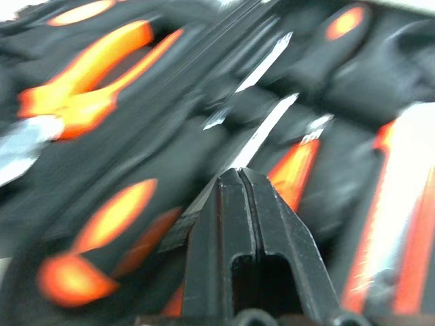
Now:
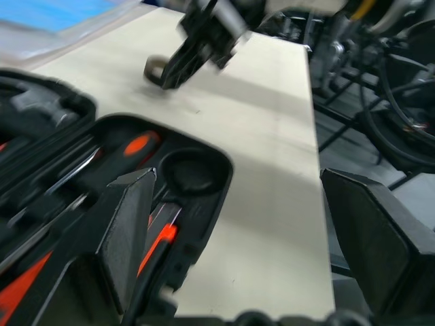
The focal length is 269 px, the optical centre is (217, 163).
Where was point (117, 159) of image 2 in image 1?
[325, 43]
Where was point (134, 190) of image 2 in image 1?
on the gripper
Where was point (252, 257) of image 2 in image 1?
out of view
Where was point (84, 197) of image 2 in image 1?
[297, 93]
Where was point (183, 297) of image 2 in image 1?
out of view
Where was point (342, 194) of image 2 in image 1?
on the gripper
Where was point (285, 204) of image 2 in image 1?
out of view
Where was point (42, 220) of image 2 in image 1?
[254, 122]
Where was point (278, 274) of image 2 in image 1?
out of view
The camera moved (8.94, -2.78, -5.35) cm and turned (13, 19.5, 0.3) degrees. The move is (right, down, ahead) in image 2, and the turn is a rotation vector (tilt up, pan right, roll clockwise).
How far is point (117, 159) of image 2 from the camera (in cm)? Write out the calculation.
Match in image 1: (325, 43)
Lens distortion: small
With the camera's turn undone = (325, 43) rotated by (-13, -19.5, -0.3) degrees = (224, 116)
Shift in x = 224 - 117 = 107 px
Pixels from centre = 224 - 217 = 7 px
Depth = (focal length * move right - pixels from centre * move ahead) / shift = (269 * 8.94 - 7 * (-5.35)) / 107 = (2404.86 - (-37.45)) / 107 = 2442.31 / 107 = 22.8 cm
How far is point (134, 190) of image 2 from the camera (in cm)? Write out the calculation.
Match in image 1: it moves with the camera, so can't triangulate
Depth ~ 7.8 cm
